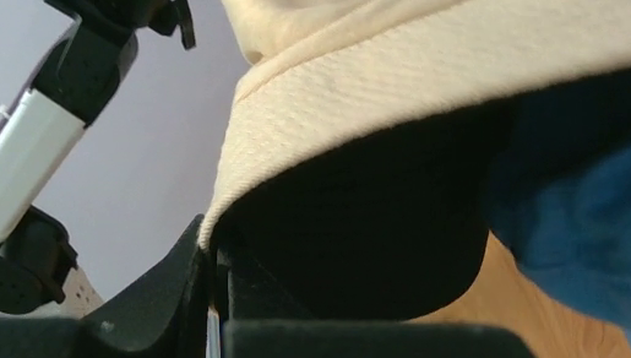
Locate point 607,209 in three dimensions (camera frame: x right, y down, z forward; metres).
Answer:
(0.087, 0.009, 0.174)

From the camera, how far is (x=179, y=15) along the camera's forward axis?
15.44 inches

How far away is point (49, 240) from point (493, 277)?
437 mm

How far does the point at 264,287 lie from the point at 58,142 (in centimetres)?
37.8

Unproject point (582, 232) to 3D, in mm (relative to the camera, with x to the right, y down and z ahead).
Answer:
(84, 17, 182)

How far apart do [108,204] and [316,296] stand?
77.9 cm

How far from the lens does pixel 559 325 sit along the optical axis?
44.5 centimetres

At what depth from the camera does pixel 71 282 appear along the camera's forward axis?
1.750 ft

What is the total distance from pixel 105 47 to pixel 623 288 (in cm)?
33.8

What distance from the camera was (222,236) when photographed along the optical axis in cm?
12.1

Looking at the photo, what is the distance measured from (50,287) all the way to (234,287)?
479mm

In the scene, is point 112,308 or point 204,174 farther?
point 204,174

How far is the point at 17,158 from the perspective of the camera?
41.2 cm

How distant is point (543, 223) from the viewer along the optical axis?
7.69 inches

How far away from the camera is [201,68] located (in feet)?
2.674

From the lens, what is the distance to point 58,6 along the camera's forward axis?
1.158ft

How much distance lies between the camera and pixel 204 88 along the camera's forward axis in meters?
0.829

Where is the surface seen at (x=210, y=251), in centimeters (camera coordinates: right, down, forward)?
(-2.3, 1.6, 11.2)

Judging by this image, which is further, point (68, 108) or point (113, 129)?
point (113, 129)

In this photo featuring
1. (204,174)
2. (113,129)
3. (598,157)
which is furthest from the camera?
(204,174)

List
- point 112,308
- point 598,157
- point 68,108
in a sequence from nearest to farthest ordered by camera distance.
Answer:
point 112,308, point 598,157, point 68,108

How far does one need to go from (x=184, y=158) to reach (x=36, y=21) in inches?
12.34

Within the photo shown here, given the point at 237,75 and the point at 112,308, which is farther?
the point at 237,75
